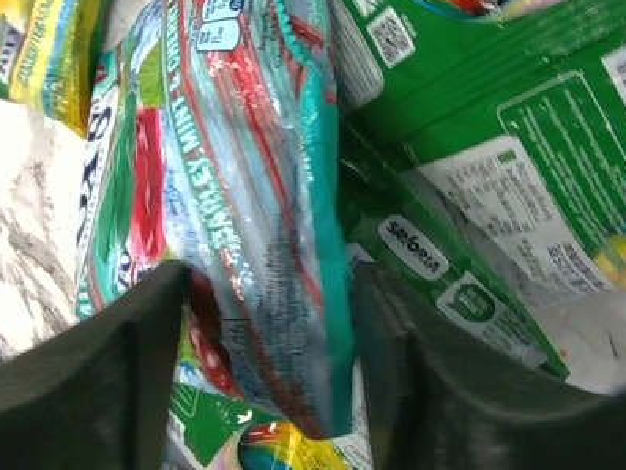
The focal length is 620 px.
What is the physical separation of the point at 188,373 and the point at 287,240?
50 millimetres

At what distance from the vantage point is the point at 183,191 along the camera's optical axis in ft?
0.47

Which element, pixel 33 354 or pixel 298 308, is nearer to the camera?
pixel 33 354

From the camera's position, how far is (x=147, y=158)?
6.04 inches

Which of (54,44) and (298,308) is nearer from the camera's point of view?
(298,308)

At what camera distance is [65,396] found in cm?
7.3

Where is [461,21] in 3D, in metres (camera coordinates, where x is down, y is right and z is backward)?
(-0.047, 0.033, -0.134)

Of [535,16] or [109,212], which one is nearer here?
[535,16]

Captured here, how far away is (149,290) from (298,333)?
32 mm

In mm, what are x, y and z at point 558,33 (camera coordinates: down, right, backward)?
(-40, 49, -122)

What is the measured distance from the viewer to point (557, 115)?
0.13 metres

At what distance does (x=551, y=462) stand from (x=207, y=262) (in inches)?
3.90

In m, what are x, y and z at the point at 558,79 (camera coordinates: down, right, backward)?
(-0.032, 0.050, -0.125)

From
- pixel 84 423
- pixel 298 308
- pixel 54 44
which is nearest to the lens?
pixel 84 423

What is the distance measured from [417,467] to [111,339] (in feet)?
0.16

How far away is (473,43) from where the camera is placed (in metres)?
0.13

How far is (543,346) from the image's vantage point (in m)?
0.15

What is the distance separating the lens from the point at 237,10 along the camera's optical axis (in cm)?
13.9

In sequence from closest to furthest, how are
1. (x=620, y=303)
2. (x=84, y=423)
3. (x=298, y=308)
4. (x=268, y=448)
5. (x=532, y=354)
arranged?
(x=84, y=423) < (x=298, y=308) < (x=532, y=354) < (x=620, y=303) < (x=268, y=448)

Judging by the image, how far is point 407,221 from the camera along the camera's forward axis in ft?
0.56

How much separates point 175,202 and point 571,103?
0.09 m

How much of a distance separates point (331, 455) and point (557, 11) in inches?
5.94

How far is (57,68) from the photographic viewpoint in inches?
9.67
